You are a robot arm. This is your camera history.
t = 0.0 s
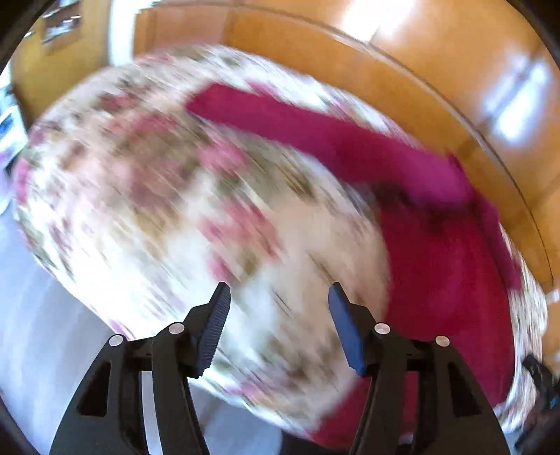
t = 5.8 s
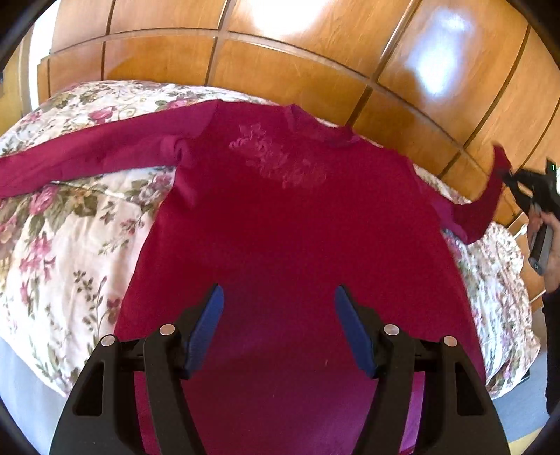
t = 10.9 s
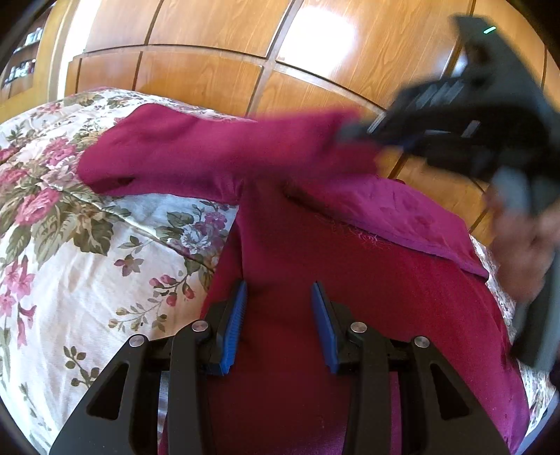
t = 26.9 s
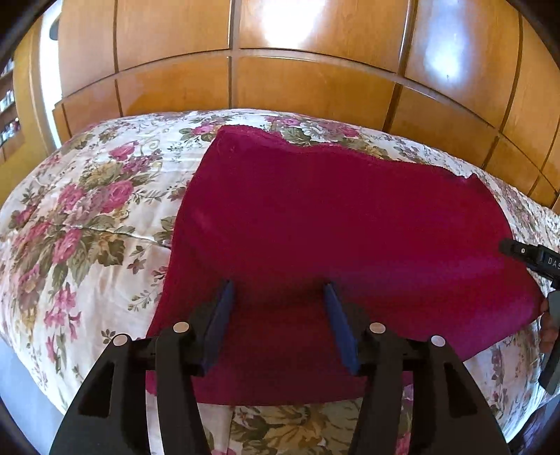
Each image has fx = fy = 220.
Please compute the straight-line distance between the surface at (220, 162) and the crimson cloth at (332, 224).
113 mm
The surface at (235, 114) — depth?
It's 353 mm away.
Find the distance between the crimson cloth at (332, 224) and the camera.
The camera is 153 mm from the crimson cloth at (332, 224).
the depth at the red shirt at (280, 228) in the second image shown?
About 198 mm.
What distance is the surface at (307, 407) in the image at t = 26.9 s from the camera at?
I'd say 91 mm.
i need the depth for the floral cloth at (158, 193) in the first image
It's about 157 mm away.
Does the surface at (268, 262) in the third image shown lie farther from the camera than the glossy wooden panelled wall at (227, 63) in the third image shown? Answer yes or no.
no
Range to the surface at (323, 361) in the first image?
About 138 mm from the camera.
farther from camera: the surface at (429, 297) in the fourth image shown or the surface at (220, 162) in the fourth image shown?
The surface at (220, 162) in the fourth image shown is the farther one.
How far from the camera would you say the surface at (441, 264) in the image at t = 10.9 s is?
Maybe 211 mm.
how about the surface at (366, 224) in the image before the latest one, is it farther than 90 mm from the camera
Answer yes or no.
yes
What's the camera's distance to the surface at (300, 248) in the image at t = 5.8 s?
Its depth is about 190 mm.
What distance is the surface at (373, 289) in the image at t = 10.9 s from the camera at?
It's about 151 mm away.
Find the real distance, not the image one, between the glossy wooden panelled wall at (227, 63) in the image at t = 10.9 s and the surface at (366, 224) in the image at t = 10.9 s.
I'd say 478 mm.
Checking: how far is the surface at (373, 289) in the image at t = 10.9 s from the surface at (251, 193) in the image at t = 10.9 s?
The distance is about 123 mm.
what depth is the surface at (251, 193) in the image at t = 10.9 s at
176 mm from the camera.
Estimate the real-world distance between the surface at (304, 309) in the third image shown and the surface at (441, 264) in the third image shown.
It comes to 206 mm.
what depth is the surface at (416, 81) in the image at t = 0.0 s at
I'd say 364 mm.
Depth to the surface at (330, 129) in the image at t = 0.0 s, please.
219 mm.
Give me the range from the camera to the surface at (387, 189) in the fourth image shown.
The depth is 184 mm.
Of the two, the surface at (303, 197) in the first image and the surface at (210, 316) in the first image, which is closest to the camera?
I'd say the surface at (210, 316) in the first image.
